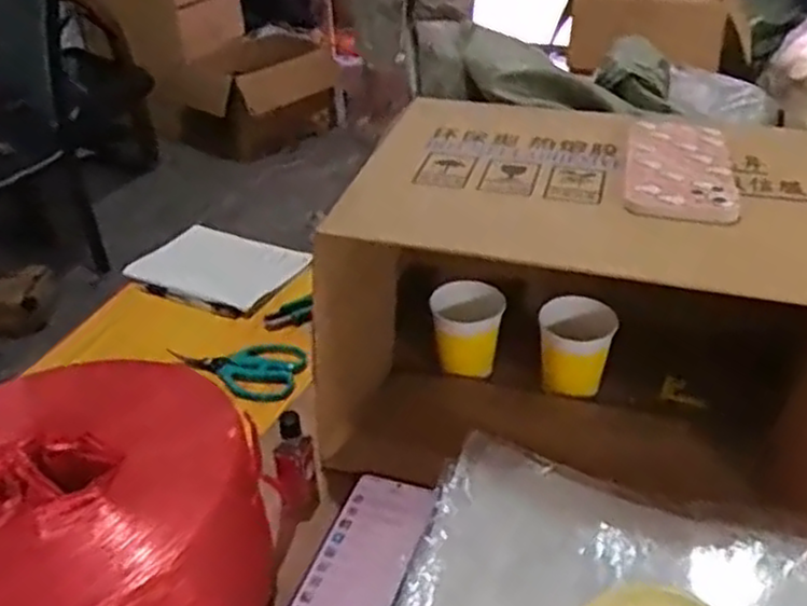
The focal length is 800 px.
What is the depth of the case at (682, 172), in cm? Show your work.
Opposite edges: (622, 188), (739, 189)
Actual span ~ 9.4 cm
Apparent span = sqrt((739 - 622)**2 + (189 - 188)**2) = 117 px
Depth = focal length * actual span / apparent span = 800 * 9.4 / 117 = 64.3 cm
